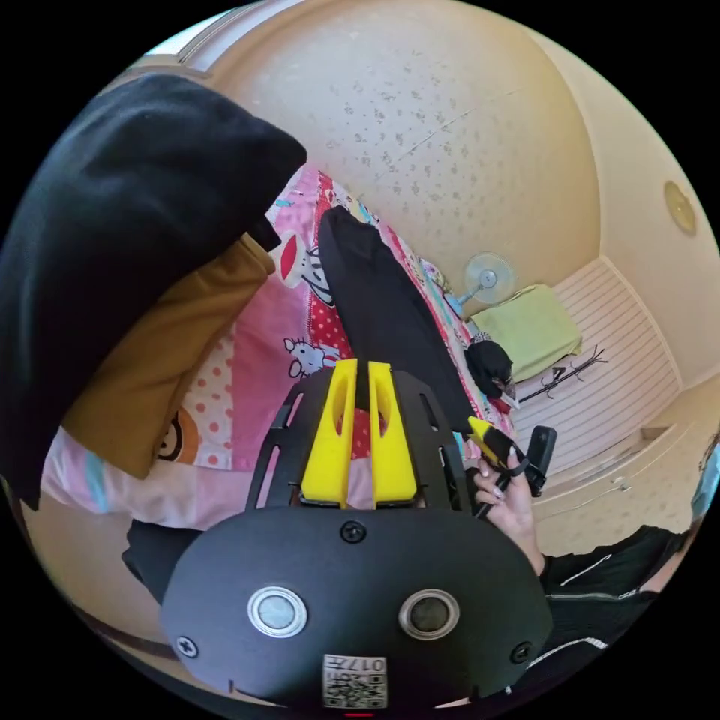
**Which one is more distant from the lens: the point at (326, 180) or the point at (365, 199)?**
The point at (365, 199).

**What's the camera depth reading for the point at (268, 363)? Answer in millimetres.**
330 mm.

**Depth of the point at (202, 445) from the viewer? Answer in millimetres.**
198 mm.

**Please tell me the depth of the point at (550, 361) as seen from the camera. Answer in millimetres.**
2234 mm.

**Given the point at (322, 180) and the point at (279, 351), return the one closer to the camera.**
The point at (279, 351).

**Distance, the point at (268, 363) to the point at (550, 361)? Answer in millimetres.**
3327 mm.

